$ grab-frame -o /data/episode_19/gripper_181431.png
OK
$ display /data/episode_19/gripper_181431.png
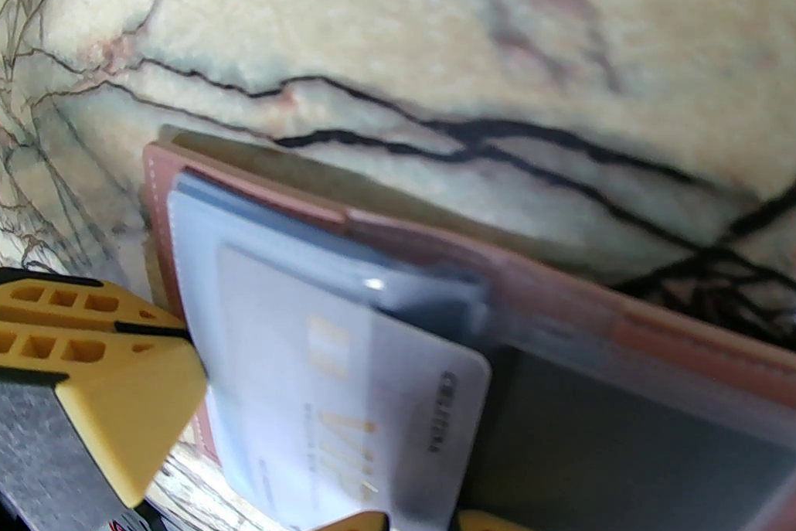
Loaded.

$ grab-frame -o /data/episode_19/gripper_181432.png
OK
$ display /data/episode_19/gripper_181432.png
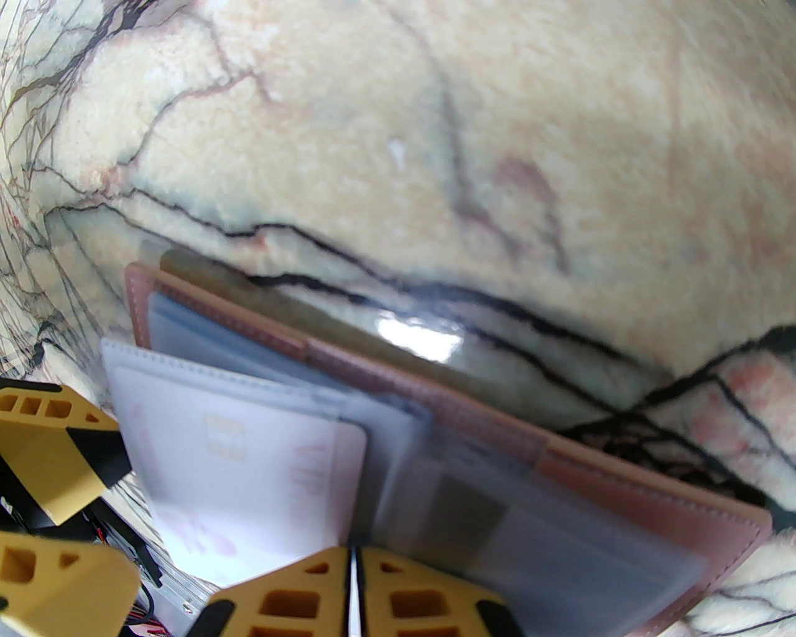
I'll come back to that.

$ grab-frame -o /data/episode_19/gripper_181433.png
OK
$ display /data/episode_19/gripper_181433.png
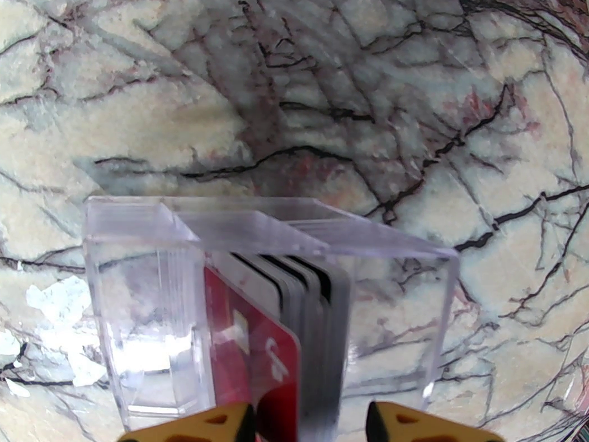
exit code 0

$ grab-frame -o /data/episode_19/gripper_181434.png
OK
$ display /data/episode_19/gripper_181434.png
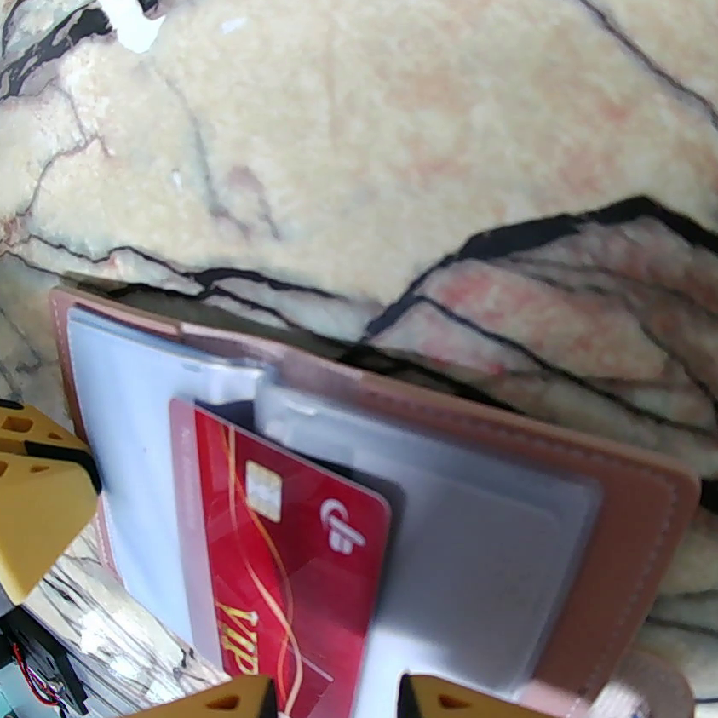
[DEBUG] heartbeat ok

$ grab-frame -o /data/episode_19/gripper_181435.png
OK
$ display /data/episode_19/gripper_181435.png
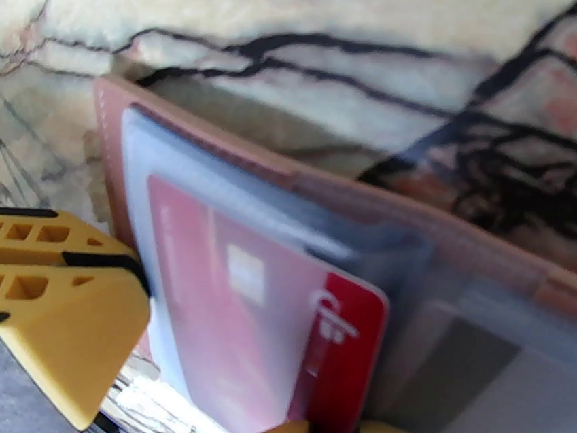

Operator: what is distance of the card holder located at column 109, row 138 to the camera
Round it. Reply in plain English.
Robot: That's 10 centimetres.
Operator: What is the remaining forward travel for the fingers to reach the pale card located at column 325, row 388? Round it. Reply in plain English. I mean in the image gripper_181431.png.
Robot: 1 centimetre in the pointing direction.
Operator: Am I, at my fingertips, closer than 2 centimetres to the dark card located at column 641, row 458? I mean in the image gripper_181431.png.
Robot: No.
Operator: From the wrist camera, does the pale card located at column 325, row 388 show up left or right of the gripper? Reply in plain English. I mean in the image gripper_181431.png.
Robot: Left.
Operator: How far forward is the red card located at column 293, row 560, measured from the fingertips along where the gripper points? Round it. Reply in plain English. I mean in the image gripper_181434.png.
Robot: Close to 2 centimetres.
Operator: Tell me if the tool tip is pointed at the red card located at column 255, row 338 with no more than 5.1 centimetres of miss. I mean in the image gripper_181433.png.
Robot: Yes.
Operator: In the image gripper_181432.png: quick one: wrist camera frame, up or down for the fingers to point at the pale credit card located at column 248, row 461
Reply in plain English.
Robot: Up, in its own frame.
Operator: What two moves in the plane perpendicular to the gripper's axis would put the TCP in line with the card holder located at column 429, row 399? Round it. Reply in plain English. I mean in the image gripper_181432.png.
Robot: It needs 1 centimetre to the right and 4 centimetres up.
